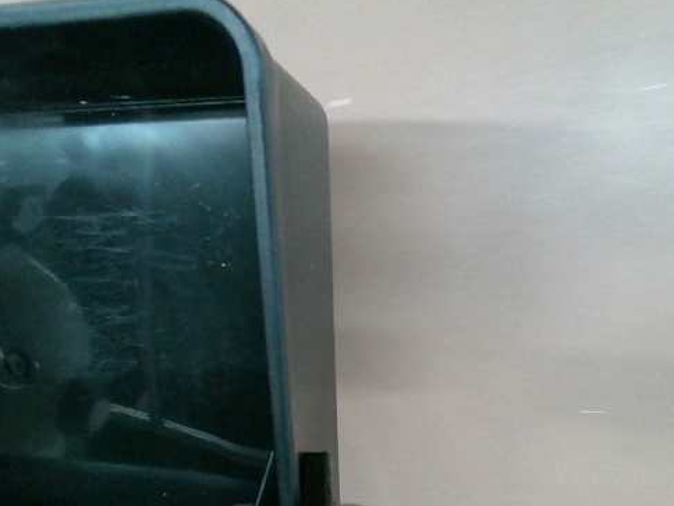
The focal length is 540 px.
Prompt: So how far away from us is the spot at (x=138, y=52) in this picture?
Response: 13.0 cm

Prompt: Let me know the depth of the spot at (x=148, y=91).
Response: 18.4 cm

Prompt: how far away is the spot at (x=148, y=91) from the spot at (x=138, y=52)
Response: 5.7 cm

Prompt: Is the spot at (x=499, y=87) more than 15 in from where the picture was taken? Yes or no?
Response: no

